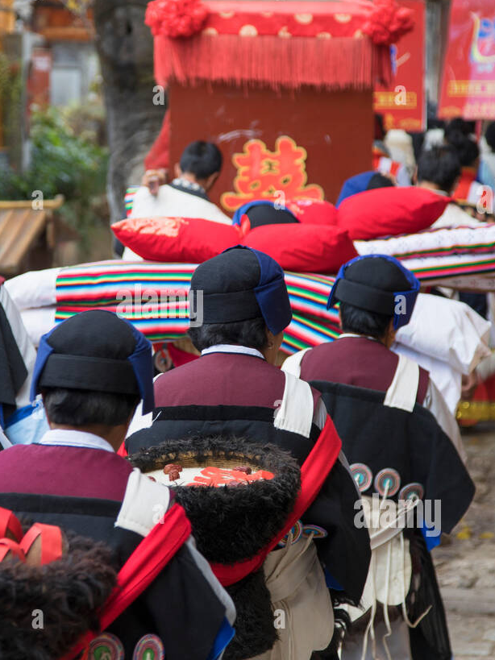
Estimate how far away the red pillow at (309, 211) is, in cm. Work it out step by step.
Endpoints: (289, 210), (337, 214)
True size ≈ 21.2 cm
Size in the image = √((337 - 289)² + (214 - 210)²) = 48 px
Focal length ≈ 1260 px
Depth = focal length · true size / size in the image = 1260 · 21.2 / 48 = 556.5 cm
